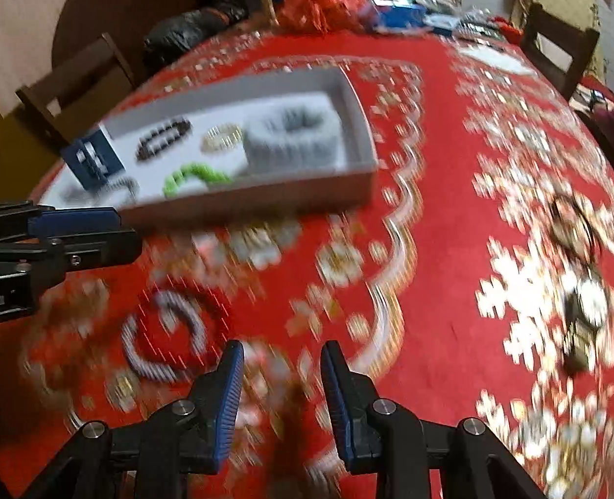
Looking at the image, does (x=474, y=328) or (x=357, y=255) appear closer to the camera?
(x=474, y=328)

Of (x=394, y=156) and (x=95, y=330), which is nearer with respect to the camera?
(x=95, y=330)

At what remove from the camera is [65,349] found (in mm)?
164

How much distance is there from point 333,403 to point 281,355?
2.71 inches

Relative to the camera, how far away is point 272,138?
0.631 feet

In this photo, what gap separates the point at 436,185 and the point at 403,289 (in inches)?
3.95

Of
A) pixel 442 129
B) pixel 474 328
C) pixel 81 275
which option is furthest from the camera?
pixel 442 129

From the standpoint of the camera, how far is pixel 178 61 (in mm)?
590

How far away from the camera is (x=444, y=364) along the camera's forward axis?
0.459ft

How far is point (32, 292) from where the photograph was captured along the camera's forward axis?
2.94 inches

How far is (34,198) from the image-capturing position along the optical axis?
1.053 ft

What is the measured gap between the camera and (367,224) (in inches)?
7.94

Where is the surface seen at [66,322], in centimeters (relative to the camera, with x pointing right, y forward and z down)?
(-18.9, 17.8, 5.5)

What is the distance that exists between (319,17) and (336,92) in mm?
388

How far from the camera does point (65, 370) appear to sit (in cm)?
15.4

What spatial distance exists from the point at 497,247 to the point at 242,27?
89.8 centimetres

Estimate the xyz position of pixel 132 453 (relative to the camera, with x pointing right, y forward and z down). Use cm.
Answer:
(-4.4, 5.5, 5.3)
